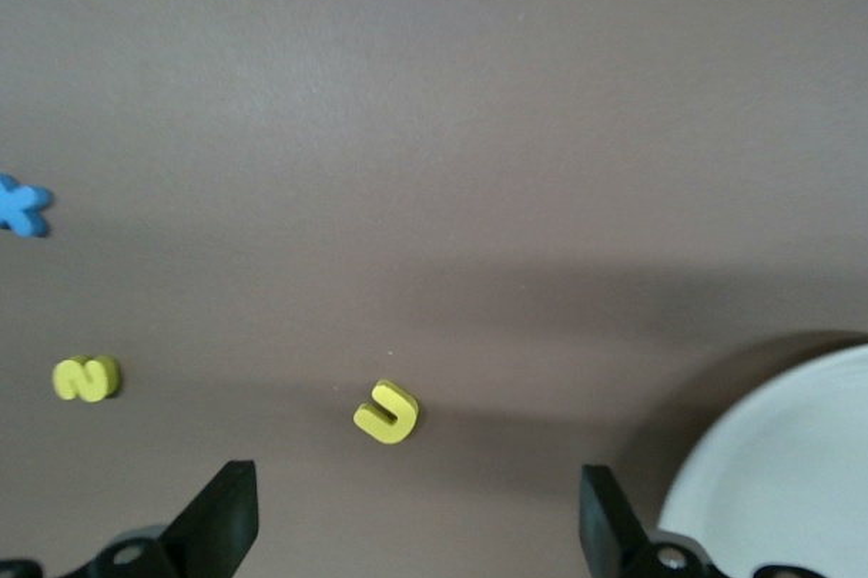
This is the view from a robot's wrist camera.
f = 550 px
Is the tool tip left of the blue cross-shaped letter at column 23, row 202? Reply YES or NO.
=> NO
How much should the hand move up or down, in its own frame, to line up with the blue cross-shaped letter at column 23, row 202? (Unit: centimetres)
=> 8 cm up
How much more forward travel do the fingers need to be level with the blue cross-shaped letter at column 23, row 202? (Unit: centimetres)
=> 8 cm
